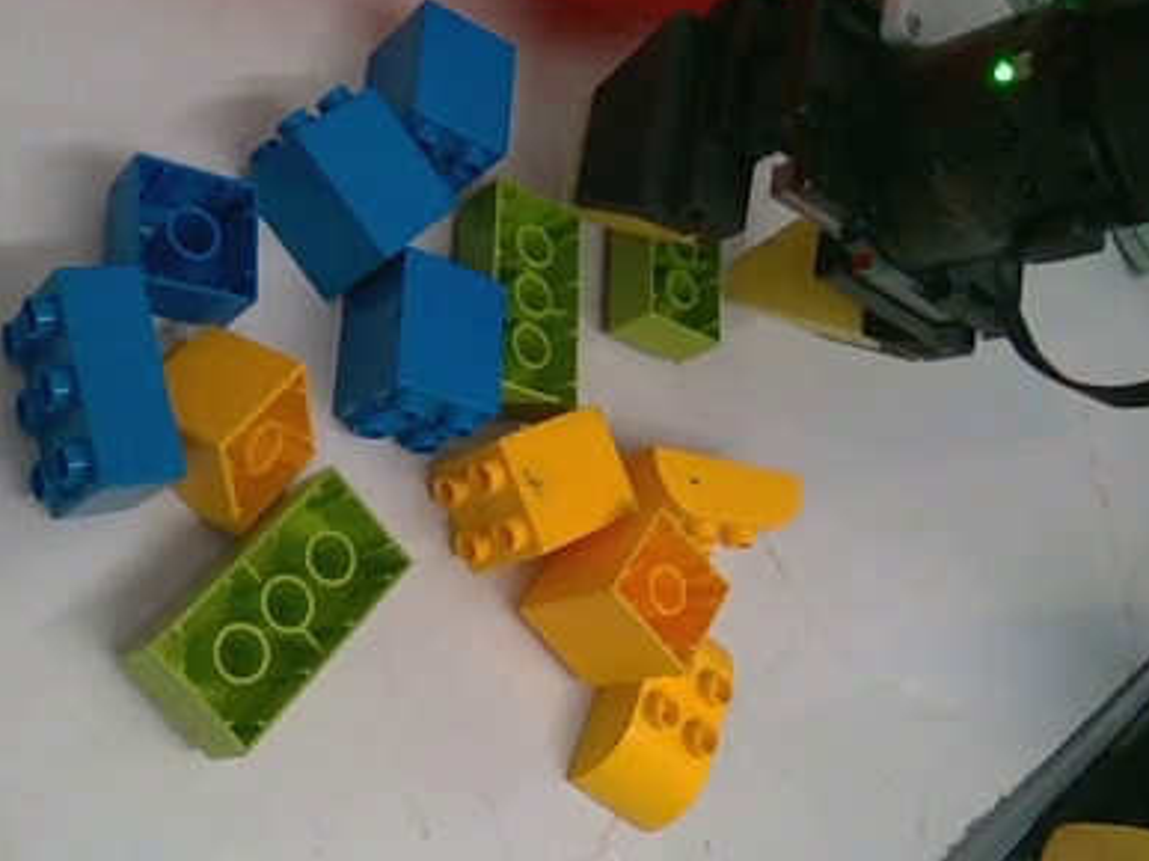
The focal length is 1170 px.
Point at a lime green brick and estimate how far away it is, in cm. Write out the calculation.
Pixel: (663, 292)
Edge pixels: (604, 295), (719, 295)
Size in the image = 719 - 604 = 115 px
Physical size ≈ 3.7 cm
Distance = focal length · physical size / size in the image = 1170 · 3.7 / 115 = 37.6 cm
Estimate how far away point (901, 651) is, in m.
0.422
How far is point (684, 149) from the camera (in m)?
0.307
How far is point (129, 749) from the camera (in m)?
0.256
